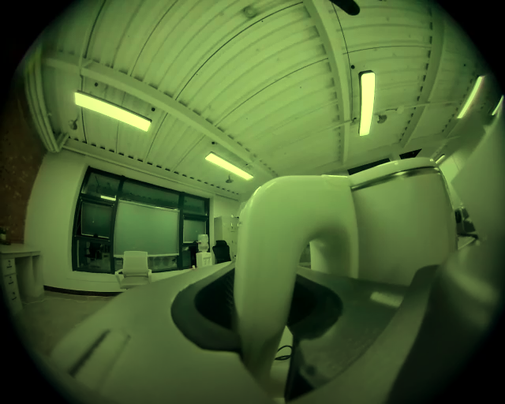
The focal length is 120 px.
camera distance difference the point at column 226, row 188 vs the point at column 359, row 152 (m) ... 1.67
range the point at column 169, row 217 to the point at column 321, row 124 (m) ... 4.00
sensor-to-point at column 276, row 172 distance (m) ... 3.37
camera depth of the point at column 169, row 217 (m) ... 2.76
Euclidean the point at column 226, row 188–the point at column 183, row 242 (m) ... 2.19
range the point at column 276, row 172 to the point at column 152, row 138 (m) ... 3.05
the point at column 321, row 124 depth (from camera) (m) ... 1.73
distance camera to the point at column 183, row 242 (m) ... 2.88
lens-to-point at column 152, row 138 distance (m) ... 1.62
